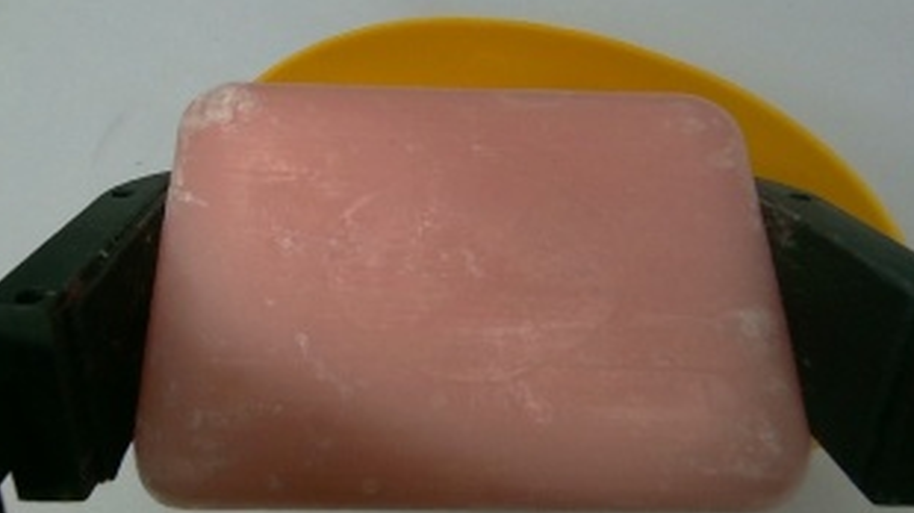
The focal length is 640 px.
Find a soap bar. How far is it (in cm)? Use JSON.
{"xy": [470, 313], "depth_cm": 7.3}
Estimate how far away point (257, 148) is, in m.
0.08
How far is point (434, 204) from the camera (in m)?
0.08
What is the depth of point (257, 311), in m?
0.07
